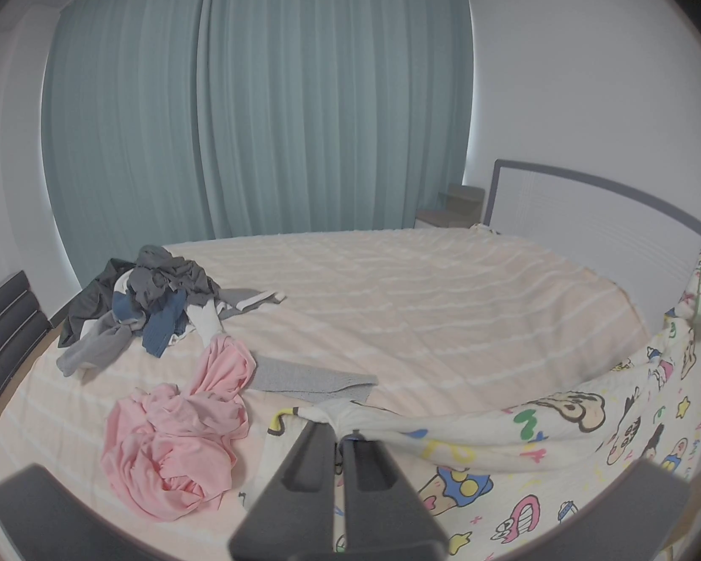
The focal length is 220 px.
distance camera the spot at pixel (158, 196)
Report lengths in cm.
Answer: Approximately 105.0 cm.
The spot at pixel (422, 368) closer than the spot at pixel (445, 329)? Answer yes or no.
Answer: Yes.
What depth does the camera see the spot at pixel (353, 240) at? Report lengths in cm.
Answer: Approximately 99.2 cm.
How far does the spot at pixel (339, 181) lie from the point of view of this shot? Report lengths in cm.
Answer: Approximately 126.3 cm.
